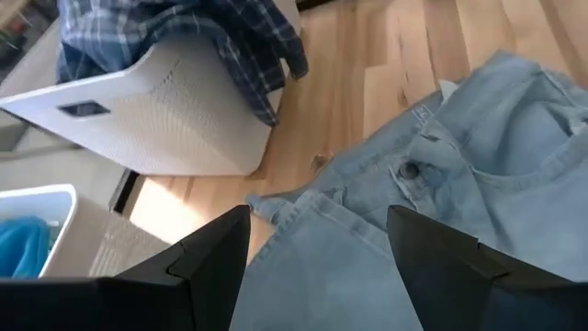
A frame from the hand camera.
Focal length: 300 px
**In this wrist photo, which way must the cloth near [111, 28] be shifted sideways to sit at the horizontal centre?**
right

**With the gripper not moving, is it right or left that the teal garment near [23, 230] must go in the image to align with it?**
right

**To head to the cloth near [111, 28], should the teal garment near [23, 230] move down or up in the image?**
up

